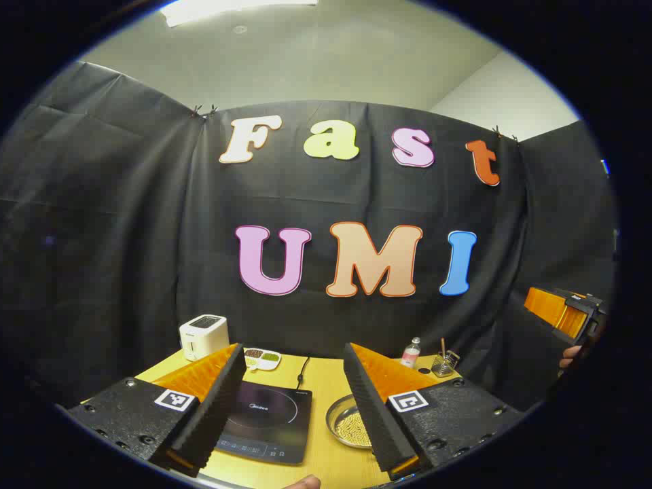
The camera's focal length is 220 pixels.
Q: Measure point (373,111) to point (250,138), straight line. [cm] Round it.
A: 58
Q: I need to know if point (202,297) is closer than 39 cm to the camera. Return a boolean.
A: False
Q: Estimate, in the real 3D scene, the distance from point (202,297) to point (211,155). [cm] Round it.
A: 73
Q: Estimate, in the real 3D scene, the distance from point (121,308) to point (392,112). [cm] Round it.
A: 147
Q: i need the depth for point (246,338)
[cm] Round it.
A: 77
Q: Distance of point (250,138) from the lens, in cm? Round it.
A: 82
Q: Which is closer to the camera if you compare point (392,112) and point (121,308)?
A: point (121,308)
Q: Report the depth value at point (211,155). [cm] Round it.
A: 82
